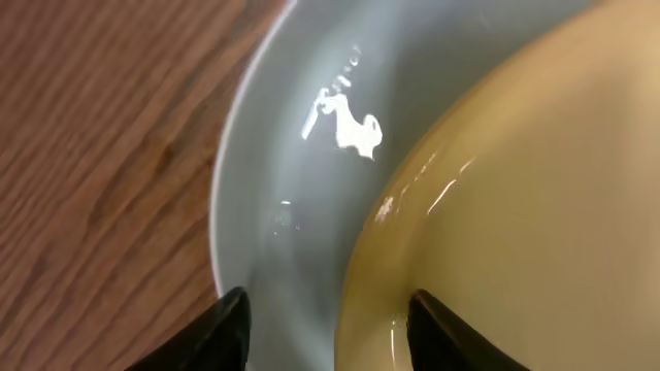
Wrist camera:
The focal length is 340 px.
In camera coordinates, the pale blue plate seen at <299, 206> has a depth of 107 millimetres.
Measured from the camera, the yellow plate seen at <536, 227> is 92 millimetres away.
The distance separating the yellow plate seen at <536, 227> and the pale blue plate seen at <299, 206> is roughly 69 millimetres.
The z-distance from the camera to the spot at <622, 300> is 93 millimetres.
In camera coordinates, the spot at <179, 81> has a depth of 102 millimetres.
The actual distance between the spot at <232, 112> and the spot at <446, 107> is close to 60 millimetres.
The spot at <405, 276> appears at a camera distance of 100 millimetres.
